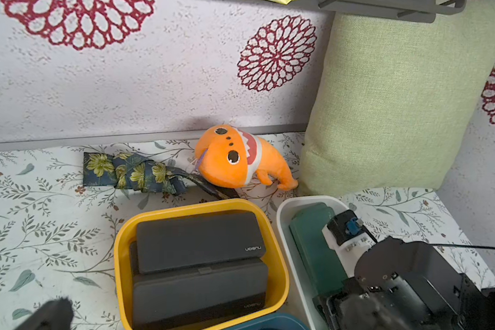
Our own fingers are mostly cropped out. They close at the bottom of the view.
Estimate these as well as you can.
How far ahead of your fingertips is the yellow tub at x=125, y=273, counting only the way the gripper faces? 22.3 cm.
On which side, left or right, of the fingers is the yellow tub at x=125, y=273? Left.
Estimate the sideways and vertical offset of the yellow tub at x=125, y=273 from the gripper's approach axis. 12.2 cm to the left, then 23.6 cm down.
